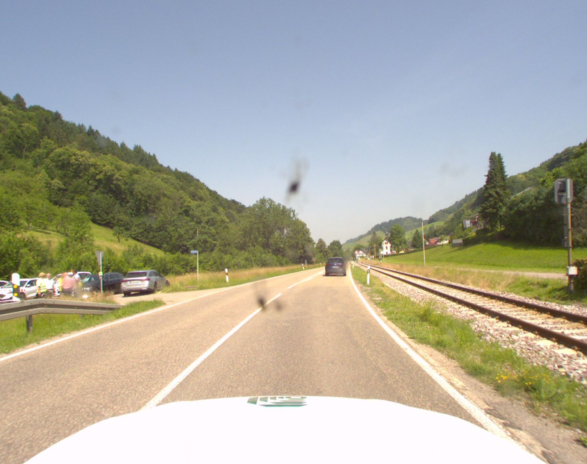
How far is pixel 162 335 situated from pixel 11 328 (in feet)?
20.0

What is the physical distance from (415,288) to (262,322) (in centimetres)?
1316

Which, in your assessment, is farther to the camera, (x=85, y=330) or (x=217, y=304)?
(x=217, y=304)

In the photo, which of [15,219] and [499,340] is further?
[15,219]

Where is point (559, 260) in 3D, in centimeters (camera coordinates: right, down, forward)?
(2887, 321, 4168)

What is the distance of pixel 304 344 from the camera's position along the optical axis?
6.69 metres

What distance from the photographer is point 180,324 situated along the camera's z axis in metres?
8.95

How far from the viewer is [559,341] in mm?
6823

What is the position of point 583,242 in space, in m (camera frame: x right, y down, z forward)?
(35.47, 1.43, 47.30)

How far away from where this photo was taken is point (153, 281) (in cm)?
2116

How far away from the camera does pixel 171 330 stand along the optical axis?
8.15 m

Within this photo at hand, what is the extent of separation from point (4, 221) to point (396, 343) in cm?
5223

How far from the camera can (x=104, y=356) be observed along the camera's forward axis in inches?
227

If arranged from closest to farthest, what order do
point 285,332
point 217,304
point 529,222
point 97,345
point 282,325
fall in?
1. point 97,345
2. point 285,332
3. point 282,325
4. point 217,304
5. point 529,222

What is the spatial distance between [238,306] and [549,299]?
35.3 ft

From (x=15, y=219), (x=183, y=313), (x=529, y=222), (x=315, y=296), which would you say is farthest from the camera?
(x=529, y=222)

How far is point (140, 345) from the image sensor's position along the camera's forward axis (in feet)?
21.4

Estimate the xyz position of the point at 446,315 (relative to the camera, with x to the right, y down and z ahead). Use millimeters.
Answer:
(3534, 1942, 8644)

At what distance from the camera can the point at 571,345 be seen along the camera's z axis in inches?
253

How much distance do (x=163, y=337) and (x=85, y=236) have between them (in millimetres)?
55029

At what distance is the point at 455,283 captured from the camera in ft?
70.9

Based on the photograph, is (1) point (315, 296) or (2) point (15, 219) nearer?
(1) point (315, 296)

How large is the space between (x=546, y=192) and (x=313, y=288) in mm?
55193
